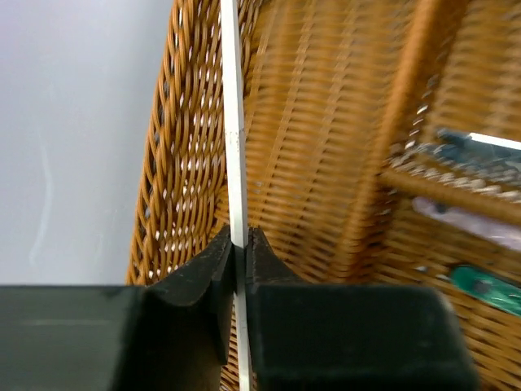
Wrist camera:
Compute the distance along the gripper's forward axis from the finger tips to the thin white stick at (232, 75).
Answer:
roughly 21 mm
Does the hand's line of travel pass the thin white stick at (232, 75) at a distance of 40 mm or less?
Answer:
no
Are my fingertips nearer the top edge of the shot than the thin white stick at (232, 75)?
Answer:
no
